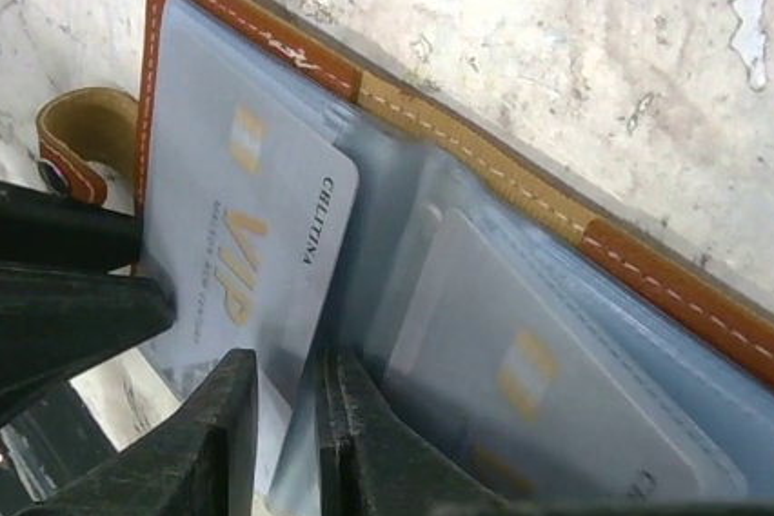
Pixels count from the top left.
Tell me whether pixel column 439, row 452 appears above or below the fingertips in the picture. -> Below
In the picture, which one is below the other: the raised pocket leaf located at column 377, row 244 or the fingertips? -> The fingertips
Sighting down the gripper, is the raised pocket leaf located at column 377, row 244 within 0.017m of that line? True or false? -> False
